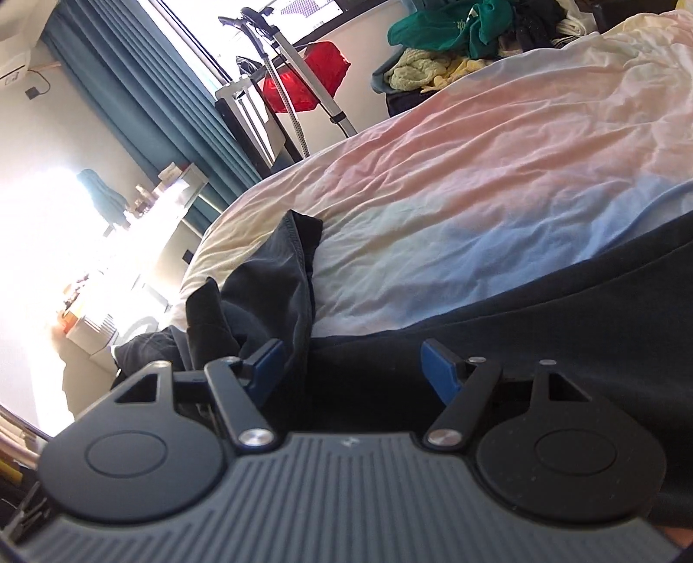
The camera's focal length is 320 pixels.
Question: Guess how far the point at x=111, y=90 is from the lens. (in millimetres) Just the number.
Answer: 1385

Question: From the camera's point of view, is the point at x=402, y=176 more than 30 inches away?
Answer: no

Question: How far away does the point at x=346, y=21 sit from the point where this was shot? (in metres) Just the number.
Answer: 1.334

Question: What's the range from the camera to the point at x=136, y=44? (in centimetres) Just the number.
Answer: 120.2

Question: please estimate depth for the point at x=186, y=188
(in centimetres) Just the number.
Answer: 163.8

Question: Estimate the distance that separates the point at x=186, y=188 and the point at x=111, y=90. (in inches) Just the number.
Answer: 36.5

